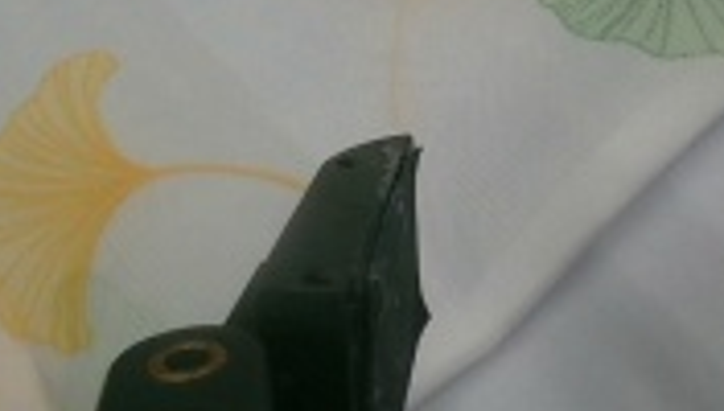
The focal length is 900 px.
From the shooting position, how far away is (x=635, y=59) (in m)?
0.16

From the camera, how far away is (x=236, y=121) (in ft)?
0.58

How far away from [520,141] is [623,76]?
0.02 metres

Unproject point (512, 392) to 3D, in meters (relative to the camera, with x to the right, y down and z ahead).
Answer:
(0.024, 0.030, 0.142)

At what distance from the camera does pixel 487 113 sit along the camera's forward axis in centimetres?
16.3

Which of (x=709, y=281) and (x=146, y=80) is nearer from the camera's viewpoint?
(x=709, y=281)

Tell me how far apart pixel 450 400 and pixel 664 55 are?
0.239 ft

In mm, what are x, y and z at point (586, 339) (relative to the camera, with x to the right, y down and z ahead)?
(37, 22, 142)

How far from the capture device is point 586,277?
14.6cm

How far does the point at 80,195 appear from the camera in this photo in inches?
6.98

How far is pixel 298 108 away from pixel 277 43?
1.6 centimetres

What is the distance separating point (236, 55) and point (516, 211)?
0.07 metres

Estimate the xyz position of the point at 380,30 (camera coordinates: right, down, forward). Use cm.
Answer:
(0.4, -3.4, 17.7)

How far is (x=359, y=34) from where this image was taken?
0.582 ft

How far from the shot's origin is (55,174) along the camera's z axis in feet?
0.59

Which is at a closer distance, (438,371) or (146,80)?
(438,371)

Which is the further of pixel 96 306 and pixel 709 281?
pixel 96 306

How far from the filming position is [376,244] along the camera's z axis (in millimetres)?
84

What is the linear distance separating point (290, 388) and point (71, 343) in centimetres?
9.8

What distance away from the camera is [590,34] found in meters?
0.16

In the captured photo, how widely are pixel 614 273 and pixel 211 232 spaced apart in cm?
7.2
